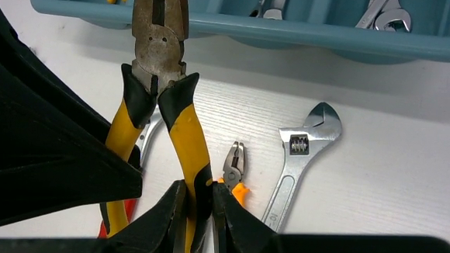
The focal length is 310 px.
Sweeping left in the camera image, does the gripper travel toward or away from the silver wrench seen at (304,142)? -> away from
Suppose the image is a map with north at the bottom. Is the yellow pliers seen at (156,78) north of the silver wrench seen at (304,142)? -> no
If the silver wrench seen at (304,142) were perfectly sharp in this shot, would any blur on the yellow pliers seen at (156,78) come from it being in front of the focus or behind the focus? -> in front of the focus
As the camera sees it, on which side, left or right, is the yellow pliers seen at (156,78) free to be touched without a sideways swipe also catching the silver wrench seen at (304,142)? -> left
Measuring distance in pixels from the image's bottom edge, which of the silver wrench seen at (304,142) or the yellow pliers seen at (156,78) is closer? -> the silver wrench
